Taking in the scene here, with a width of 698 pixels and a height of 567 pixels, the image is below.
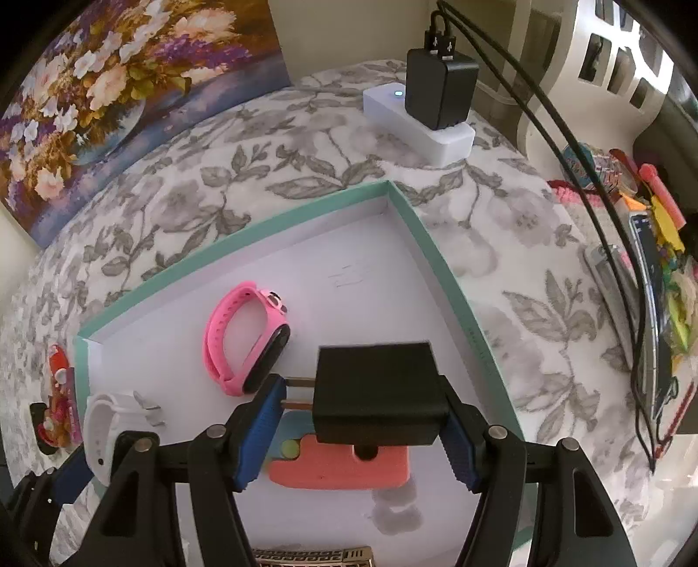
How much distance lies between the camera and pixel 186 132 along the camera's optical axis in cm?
26.3

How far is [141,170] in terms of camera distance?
248mm

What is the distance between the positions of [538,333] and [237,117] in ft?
1.277

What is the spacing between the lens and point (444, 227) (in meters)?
0.176

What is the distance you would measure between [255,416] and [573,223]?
275 millimetres

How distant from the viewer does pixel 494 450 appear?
6.3 cm

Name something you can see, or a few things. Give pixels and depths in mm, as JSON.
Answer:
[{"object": "pink smartwatch", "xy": [244, 336], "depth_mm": 157}, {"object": "black plug charger", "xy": [377, 388], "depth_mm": 91}, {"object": "power strip", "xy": [419, 126], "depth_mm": 181}]

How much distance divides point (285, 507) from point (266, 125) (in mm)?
345

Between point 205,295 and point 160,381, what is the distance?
73mm

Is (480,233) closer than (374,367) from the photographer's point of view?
No

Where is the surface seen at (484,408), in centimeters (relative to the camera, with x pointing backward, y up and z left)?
(-13.1, -5.7, -7.4)

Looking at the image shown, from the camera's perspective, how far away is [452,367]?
5.63 inches

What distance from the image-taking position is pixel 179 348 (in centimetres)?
15.8

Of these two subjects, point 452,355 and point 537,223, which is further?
point 537,223

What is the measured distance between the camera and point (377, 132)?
216 millimetres

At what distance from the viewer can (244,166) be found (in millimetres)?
214

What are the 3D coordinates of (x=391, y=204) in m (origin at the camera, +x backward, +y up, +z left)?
(-0.163, 0.066, -0.024)
